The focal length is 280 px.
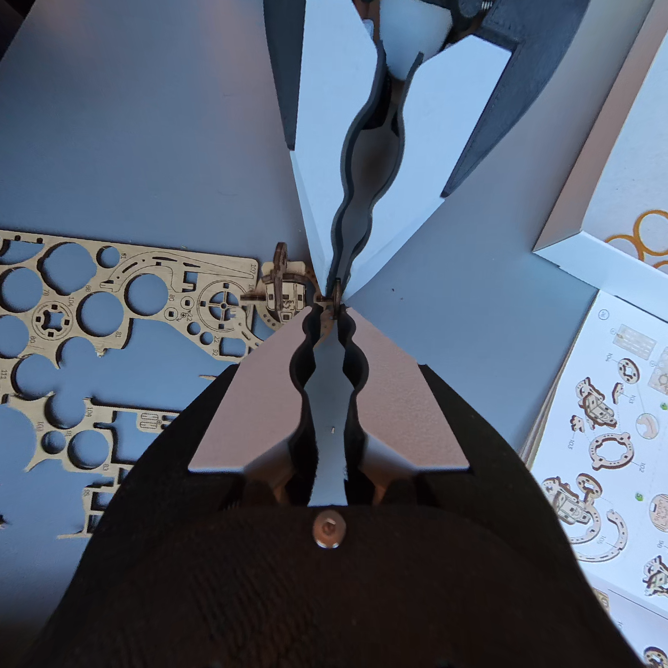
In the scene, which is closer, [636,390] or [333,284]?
[333,284]

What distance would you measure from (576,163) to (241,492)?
239 mm

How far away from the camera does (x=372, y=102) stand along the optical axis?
0.09 meters

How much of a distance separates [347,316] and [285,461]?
68 mm

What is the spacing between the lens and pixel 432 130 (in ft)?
0.31

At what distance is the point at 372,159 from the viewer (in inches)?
6.62

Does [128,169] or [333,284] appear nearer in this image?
[333,284]

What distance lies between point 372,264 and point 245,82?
0.14 metres

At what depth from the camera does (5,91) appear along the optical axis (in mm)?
163

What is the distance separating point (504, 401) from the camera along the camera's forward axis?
16.9 centimetres

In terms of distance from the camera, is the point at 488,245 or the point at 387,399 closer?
the point at 387,399

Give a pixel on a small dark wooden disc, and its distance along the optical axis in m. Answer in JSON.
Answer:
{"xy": [336, 293], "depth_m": 0.140}

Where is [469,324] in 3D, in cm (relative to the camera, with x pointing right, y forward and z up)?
(8.1, 16.9, 0.6)

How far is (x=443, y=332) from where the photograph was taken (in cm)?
16.9

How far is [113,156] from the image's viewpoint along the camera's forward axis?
164 millimetres

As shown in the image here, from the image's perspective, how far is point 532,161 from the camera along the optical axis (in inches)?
6.72

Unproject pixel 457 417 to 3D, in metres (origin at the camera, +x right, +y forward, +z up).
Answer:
(0.034, 0.076, -0.023)

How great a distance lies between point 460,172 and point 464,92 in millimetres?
22
